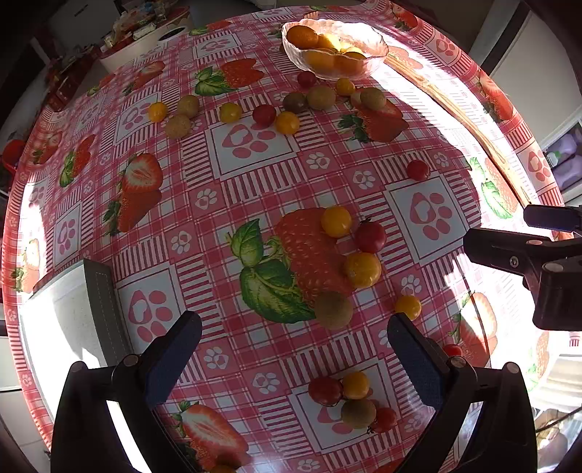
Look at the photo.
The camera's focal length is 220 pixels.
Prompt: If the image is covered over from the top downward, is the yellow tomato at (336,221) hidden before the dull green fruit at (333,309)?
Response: yes

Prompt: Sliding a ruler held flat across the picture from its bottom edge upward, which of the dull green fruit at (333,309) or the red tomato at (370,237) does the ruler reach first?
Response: the dull green fruit

